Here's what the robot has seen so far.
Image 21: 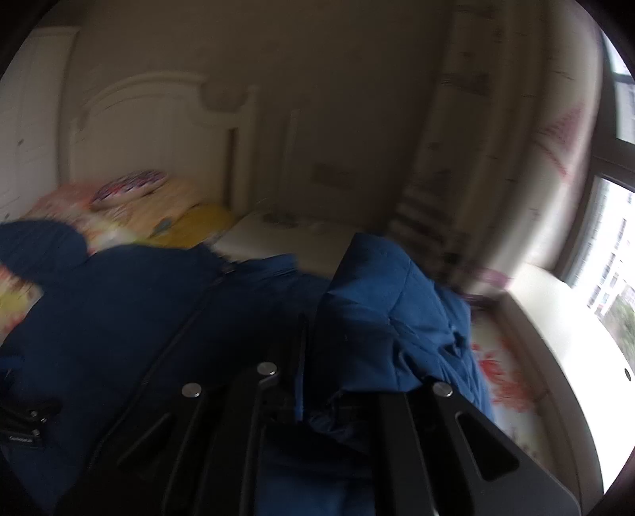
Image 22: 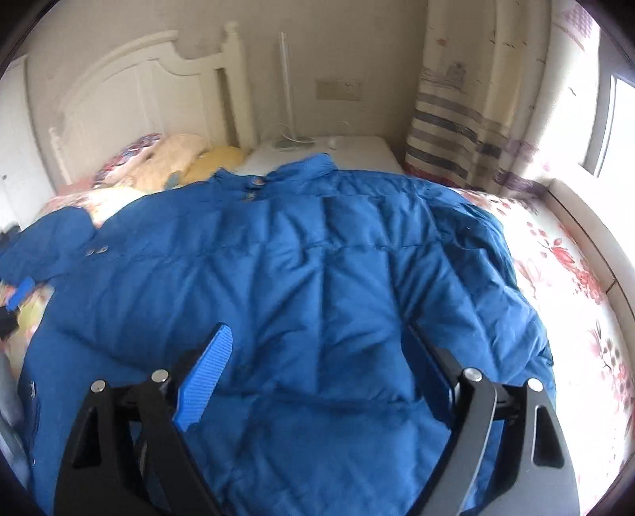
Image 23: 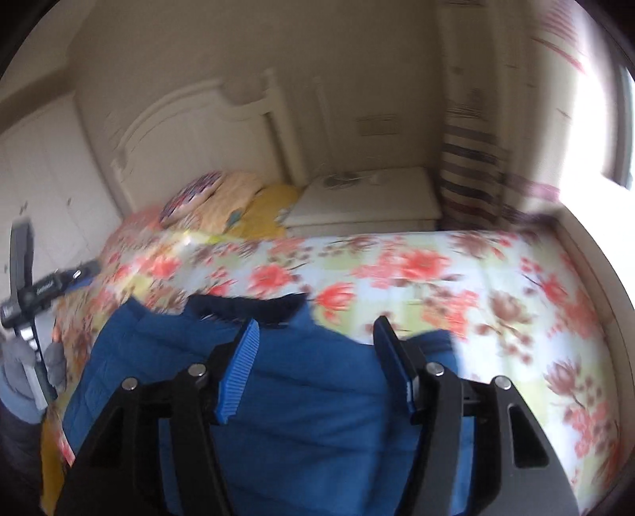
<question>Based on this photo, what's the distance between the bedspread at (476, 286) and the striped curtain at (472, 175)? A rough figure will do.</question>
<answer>52 centimetres.</answer>
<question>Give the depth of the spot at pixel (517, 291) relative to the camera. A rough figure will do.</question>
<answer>25 centimetres.</answer>
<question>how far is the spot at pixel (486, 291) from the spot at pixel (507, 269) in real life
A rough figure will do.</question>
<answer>6 centimetres.</answer>
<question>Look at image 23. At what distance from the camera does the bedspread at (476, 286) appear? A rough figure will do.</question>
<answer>28 centimetres.</answer>
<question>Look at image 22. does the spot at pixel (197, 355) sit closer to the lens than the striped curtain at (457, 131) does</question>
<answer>Yep.</answer>
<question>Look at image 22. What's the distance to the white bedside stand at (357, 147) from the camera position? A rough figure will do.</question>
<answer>82 centimetres.</answer>
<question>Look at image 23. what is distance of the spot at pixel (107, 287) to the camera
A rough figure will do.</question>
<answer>43 centimetres.</answer>
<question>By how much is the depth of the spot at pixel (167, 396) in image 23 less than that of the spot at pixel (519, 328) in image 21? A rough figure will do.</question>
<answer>24 centimetres.</answer>
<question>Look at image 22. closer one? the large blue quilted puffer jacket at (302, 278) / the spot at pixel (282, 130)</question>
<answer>The large blue quilted puffer jacket at (302, 278).</answer>
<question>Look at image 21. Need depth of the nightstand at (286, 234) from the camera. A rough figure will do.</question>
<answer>91 centimetres.</answer>
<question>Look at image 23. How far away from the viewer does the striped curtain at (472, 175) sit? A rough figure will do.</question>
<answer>61 centimetres.</answer>
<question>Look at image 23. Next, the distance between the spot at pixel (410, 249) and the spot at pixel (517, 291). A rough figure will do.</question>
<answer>18 centimetres.</answer>
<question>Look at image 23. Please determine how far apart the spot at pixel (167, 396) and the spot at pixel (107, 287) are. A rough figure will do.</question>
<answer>59 centimetres.</answer>
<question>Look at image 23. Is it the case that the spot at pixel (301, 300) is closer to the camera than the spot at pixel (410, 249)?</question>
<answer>Yep.</answer>
